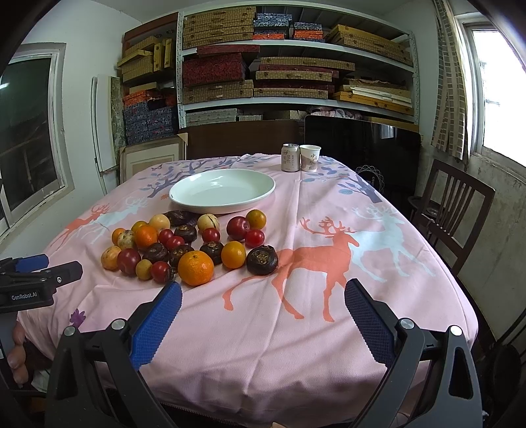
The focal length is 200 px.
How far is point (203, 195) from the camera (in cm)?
49.3
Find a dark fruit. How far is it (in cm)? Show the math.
Pixel: (262, 259)
Endpoints: (246, 260), (278, 260)
Apparent span = 278 − 246 = 32 px
Actual span ≈ 4.3 cm
Depth = focal length × actual span / apparent span = 200 × 4.3 / 32 = 26.9 cm
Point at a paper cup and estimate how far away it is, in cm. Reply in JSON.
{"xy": [309, 152], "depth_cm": 62.6}
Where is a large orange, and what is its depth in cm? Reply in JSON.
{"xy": [196, 265], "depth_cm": 23.3}
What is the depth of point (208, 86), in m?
1.17
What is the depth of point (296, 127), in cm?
131.4
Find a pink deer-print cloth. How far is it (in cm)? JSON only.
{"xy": [254, 351], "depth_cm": 15.8}
